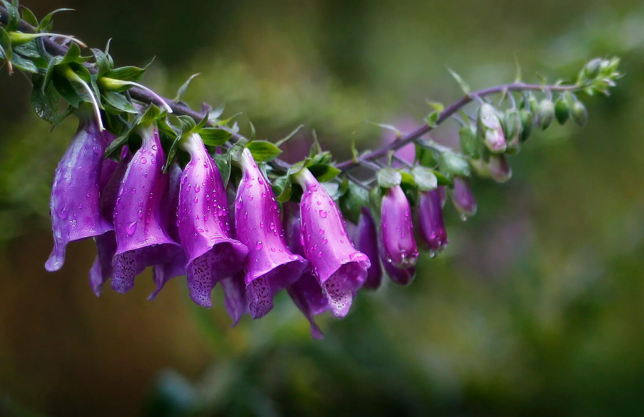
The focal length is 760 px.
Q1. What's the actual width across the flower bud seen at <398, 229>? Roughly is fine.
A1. 0.01m.

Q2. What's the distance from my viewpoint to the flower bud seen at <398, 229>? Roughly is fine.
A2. 0.23m.

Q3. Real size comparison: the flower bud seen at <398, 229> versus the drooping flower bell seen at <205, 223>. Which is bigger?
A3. The drooping flower bell.

